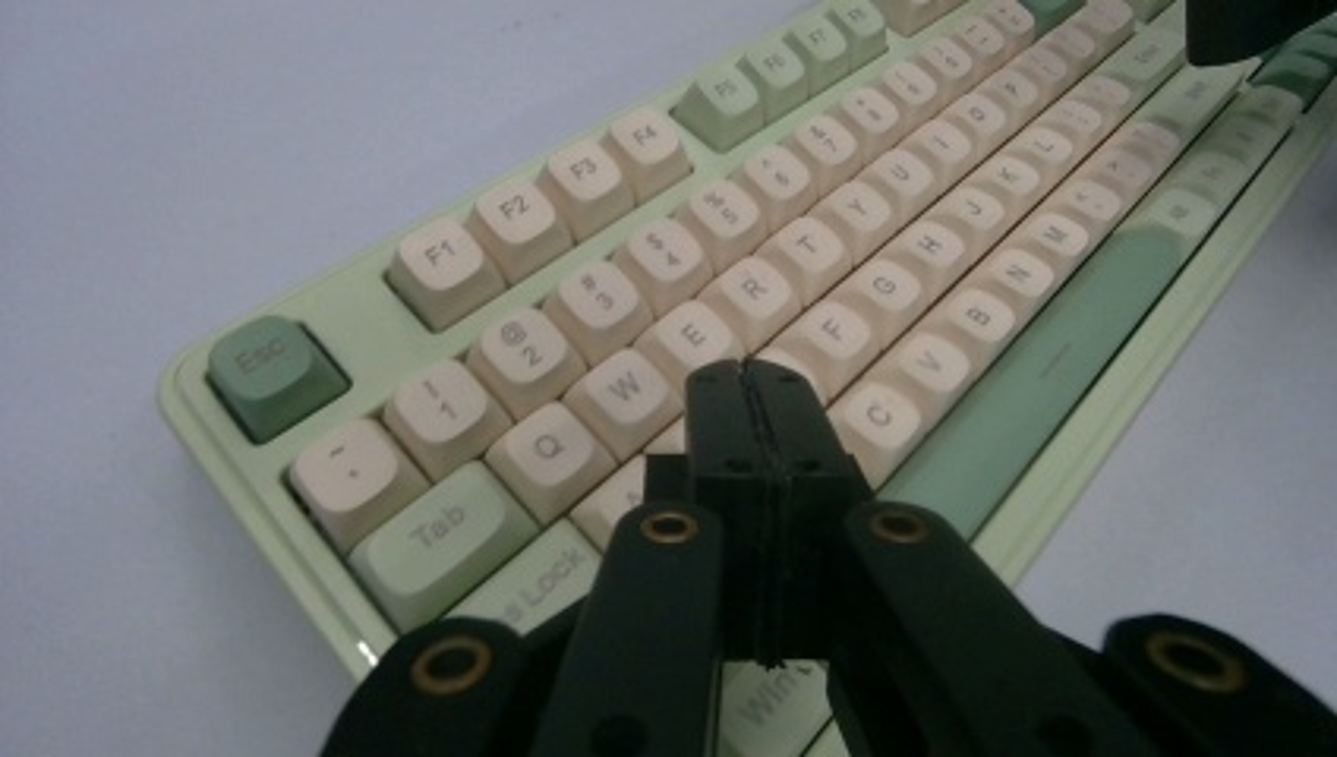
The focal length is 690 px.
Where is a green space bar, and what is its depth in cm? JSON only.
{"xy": [963, 468], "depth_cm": 13.2}
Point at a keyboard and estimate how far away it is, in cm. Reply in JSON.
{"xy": [934, 203], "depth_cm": 17.7}
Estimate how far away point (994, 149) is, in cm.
18.8
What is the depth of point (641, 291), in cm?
14.6
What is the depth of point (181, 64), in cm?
22.2
